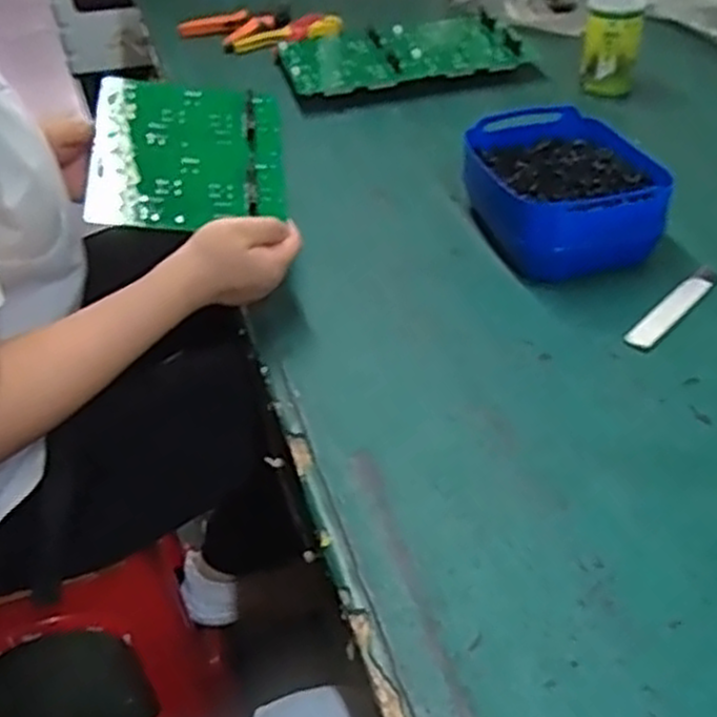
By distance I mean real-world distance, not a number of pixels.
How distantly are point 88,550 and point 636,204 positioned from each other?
0.595 metres

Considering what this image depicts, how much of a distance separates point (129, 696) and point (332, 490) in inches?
31.45

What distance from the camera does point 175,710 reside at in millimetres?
1014

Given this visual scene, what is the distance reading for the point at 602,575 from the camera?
50.5 cm

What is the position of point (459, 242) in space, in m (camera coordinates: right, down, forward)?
(0.098, -0.112, 0.787)

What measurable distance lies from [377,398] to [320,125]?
518mm

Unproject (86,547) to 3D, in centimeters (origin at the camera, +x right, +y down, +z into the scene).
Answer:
(-26.0, 18.0, 77.4)

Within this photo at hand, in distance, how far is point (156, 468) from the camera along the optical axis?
0.785m

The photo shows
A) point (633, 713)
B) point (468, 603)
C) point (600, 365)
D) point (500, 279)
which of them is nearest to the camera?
point (633, 713)

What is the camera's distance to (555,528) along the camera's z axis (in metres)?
0.534

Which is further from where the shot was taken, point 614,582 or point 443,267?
point 443,267

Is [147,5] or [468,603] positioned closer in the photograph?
[468,603]

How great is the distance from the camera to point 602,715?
0.439 m

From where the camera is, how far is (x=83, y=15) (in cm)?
202.5

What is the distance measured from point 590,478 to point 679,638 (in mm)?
126

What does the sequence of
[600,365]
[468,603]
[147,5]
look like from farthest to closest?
1. [147,5]
2. [600,365]
3. [468,603]

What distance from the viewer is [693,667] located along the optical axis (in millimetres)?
457

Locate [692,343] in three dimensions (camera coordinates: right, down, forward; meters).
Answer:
(0.273, -0.012, 0.670)

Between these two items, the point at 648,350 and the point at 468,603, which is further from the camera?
the point at 648,350

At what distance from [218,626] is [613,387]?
666mm

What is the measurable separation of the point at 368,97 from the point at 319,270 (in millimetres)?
407

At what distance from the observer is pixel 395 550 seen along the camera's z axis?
0.525 metres

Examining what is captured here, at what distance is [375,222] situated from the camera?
0.824 m
